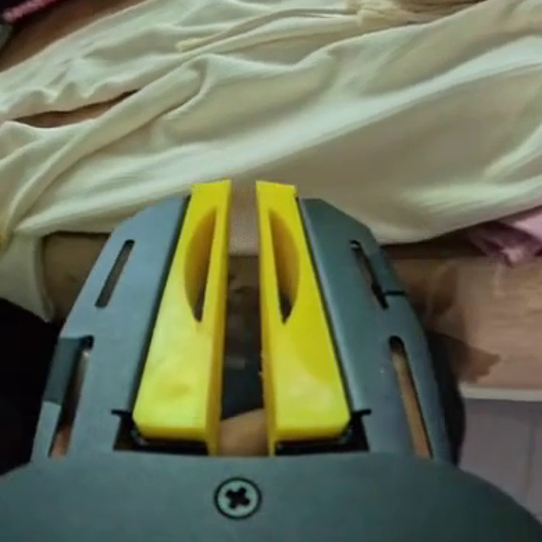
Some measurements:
> How far is the spot at pixel column 70, row 134 from me, looking through this camera, in centimeters?
about 46.2 cm
> Tell which is farther away: the spot at pixel column 484, row 49 or the spot at pixel column 173, row 14.
the spot at pixel column 173, row 14
> From the camera, how far is the spot at pixel column 173, row 527, in centimeters?
about 4.8 cm
> Along the viewing direction, how far away is the spot at pixel column 530, row 296, in centimeters?
about 29.5 cm
> I'd like to know the distance between the spot at pixel column 70, row 134 and the spot at pixel column 173, row 14. Report lengths in centimeters.
about 33.0 cm
> What's the camera depth reading for the spot at pixel column 36, row 148, in centimeters?
about 46.8 cm
> Let me check the distance from the spot at pixel column 173, row 527 to the spot at pixel column 484, row 49. Report lengths in centimeters.
about 39.9 cm
